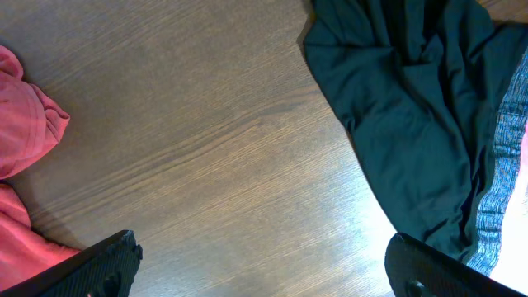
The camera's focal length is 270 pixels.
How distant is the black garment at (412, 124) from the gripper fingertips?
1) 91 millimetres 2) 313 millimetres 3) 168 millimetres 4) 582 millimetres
2)

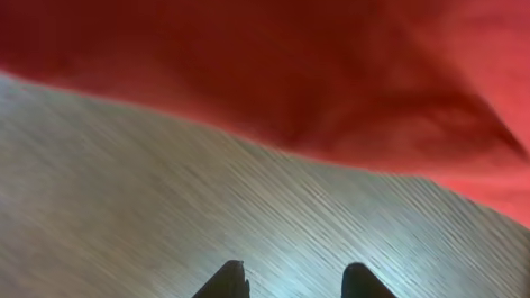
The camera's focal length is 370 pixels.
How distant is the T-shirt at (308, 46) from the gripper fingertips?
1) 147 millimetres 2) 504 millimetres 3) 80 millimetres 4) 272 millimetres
3)

